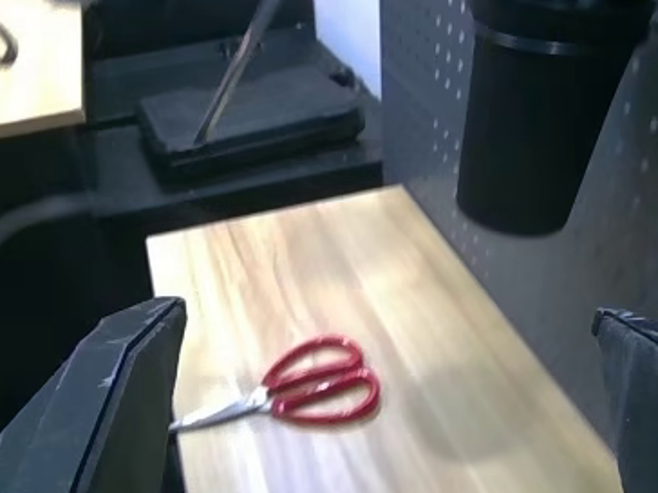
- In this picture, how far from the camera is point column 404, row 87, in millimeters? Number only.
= 755
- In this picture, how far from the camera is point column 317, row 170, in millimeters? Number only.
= 1078
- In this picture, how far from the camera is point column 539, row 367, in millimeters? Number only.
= 571
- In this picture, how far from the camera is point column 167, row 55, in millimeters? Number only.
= 1554
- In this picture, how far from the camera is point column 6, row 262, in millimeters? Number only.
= 986
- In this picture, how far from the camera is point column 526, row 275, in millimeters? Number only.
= 568
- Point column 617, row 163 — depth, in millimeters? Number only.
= 428
